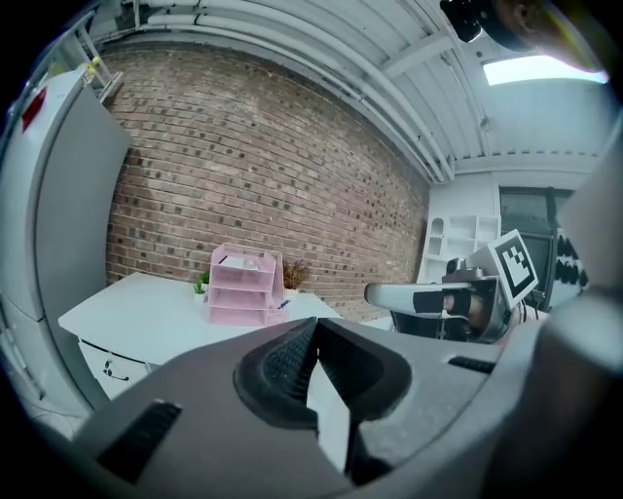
Where along the depth axis is the organizer @ (243, 287), counting from the camera, in centimetres? Digits only. 49.3
Range to point (311, 211), in centimetres? Digits only. 102.3
What's the range from the camera to point (326, 314), in centimetres? Digits only. 77.4
Length of the straight line joining the organizer @ (243, 287) and point (326, 314), in centimetres? Digits only. 48.6
dist point (237, 164) to point (404, 251), in centimetres? Digits only. 199.3
Which object, point (424, 152) or point (316, 242), has more distance to the camera? point (424, 152)
What depth does the camera see point (371, 181) at, in centimetres? Digits only. 128.1
